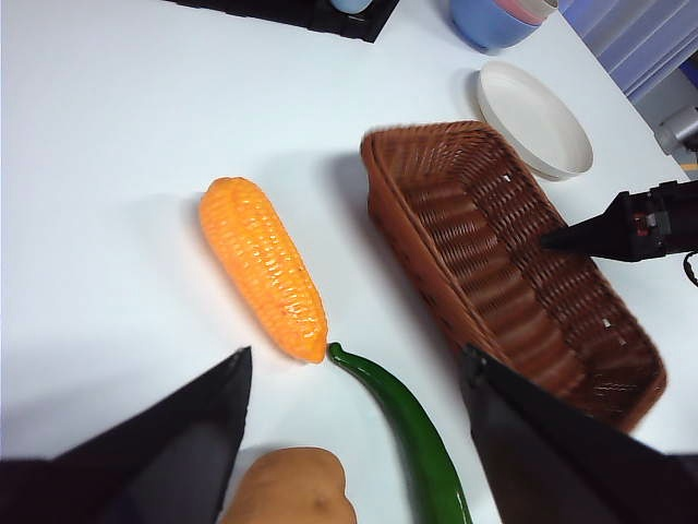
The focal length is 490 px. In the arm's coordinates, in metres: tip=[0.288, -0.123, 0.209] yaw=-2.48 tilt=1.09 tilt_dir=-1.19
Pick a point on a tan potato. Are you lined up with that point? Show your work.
Tan potato: pixel (295, 485)
Going straight down, the gripper lands at: (197, 506)
Error right in the picture ≈ 0.031 m
Error up in the picture ≈ 0.000 m
Picture right, in the arm's axes = (cos(yaw), sin(yaw)) = (cos(-2.48), sin(-2.48)) = (-0.789, -0.614)
Picture up, in the arm's axes = (-sin(yaw), cos(yaw)) = (0.614, -0.789)
Move = error right * picture right + error up * picture up = 0.031 * (-0.789, -0.614) + 0.000 * (0.614, -0.789) = (-0.024, -0.019) m
Goal = tip + move = (0.288, -0.123) + (-0.024, -0.019) = (0.264, -0.142) m
Length of the move = sqrt((-0.024)^2 + (-0.019)^2) = 0.031 m
Lined up (within 0.02 m)? 0.031 >= 0.02, so no
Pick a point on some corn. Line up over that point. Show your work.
Corn: pixel (245, 234)
Going straight down, the gripper lands at: (197, 506)
Error right in the picture ≈ -0.010 m, after correcting for the viewing angle (in raw pixels, the point is right of the landing spot)
Error up in the picture ≈ 0.142 m
Picture right, in the arm's axes = (cos(yaw), sin(yaw)) = (cos(-2.48), sin(-2.48)) = (-0.789, -0.614)
Picture up, in the arm's axes = (-sin(yaw), cos(yaw)) = (0.614, -0.789)
Move = error right * picture right + error up * picture up = -0.010 * (-0.789, -0.614) + 0.142 * (0.614, -0.789) = (0.095, -0.106) m
Goal = tip + move = (0.288, -0.123) + (0.095, -0.106) = (0.383, -0.229) m
Length of the move = sqrt(0.095^2 + (-0.106)^2) = 0.142 m
Already lined up (within 0.02 m)? 0.142 >= 0.02, so no
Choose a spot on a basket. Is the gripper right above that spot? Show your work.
Basket: pixel (461, 212)
Going straight down, the gripper lands at: (197, 506)
Error right in the picture ≈ 0.193 m
Error up in the picture ≈ 0.269 m
Picture right, in the arm's axes = (cos(yaw), sin(yaw)) = (cos(-2.48), sin(-2.48)) = (-0.789, -0.614)
Picture up, in the arm's axes = (-sin(yaw), cos(yaw)) = (0.614, -0.789)
Move = error right * picture right + error up * picture up = 0.193 * (-0.789, -0.614) + 0.269 * (0.614, -0.789) = (0.013, -0.331) m
Goal = tip + move = (0.288, -0.123) + (0.013, -0.331) = (0.301, -0.454) m
Length of the move = sqrt(0.013^2 + (-0.331)^2) = 0.331 m
Lined up (within 0.02 m)? 0.331 >= 0.02, so no
